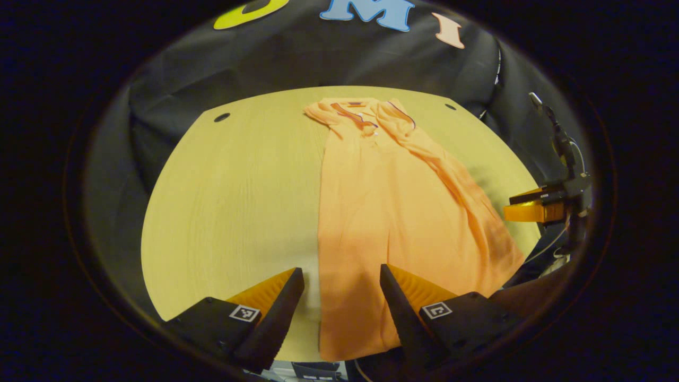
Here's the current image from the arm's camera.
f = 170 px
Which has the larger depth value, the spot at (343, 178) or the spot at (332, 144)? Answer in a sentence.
Between the spot at (343, 178) and the spot at (332, 144), the object deeper in the scene is the spot at (332, 144).

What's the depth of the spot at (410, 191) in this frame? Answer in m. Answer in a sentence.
From the lens, the spot at (410, 191) is about 0.243 m away.

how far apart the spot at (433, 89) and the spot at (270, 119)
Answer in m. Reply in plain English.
Straight-line distance, the spot at (433, 89) to the spot at (270, 119): 0.769 m.

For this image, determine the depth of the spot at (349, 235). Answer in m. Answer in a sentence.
The spot at (349, 235) appears at a camera distance of 0.196 m.

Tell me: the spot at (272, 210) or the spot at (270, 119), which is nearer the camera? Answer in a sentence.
Of the spot at (272, 210) and the spot at (270, 119), the shallower in depth is the spot at (272, 210).

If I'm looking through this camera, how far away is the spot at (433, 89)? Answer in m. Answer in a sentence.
By my estimate, the spot at (433, 89) is 0.582 m from the camera.

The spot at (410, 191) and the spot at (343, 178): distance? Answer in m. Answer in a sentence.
A straight line from the spot at (410, 191) to the spot at (343, 178) would be 0.106 m long.

